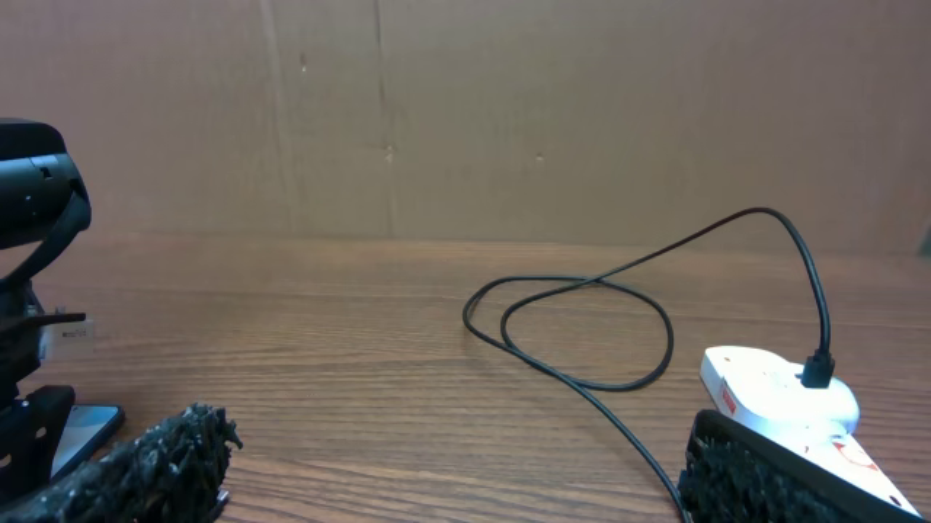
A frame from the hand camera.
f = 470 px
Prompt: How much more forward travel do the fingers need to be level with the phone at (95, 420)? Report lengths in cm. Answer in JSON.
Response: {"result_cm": 18.4}

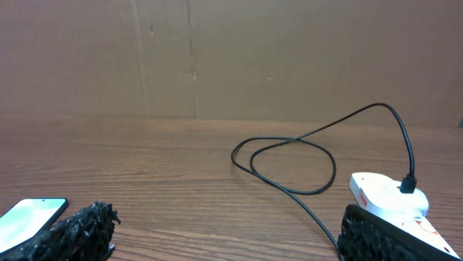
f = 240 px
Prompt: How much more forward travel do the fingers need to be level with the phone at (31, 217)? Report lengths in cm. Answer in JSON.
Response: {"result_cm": 17.2}

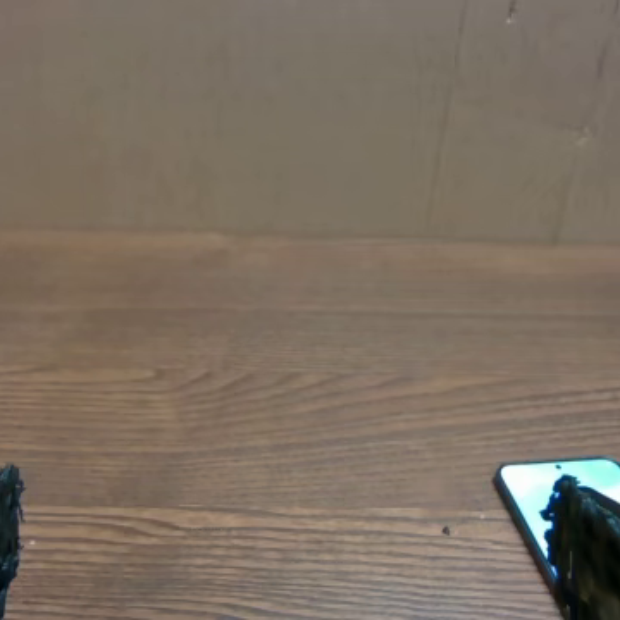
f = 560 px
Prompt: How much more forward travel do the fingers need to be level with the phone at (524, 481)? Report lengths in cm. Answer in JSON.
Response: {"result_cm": 16.8}

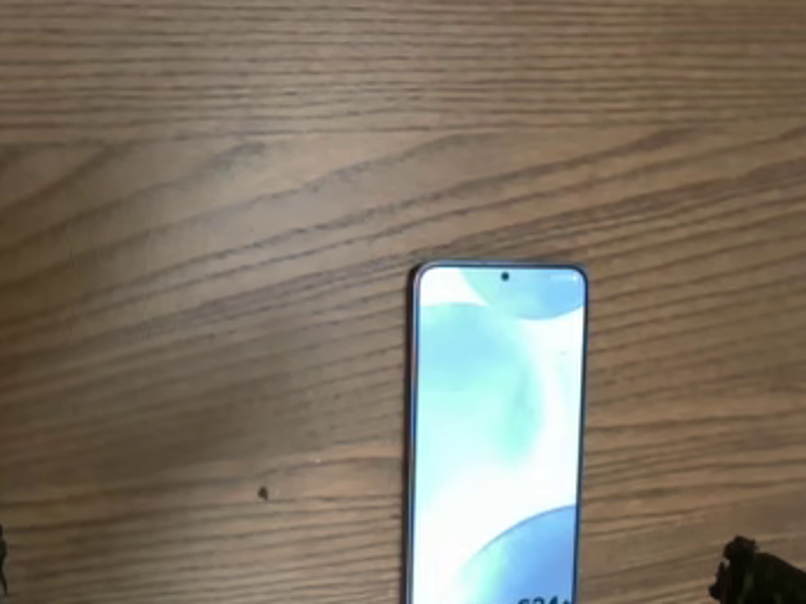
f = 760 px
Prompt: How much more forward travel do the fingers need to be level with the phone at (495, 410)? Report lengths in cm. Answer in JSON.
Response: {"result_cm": 18.7}

